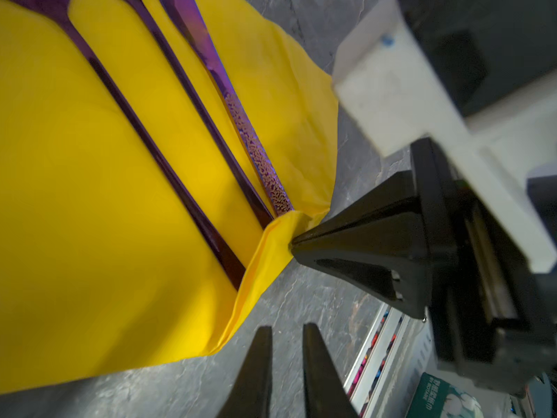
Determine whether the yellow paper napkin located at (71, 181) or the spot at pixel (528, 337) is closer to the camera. spot at pixel (528, 337)
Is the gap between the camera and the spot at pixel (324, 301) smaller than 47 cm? Yes
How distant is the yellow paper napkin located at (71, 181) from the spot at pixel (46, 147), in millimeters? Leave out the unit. 15
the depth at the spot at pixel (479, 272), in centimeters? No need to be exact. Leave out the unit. 8
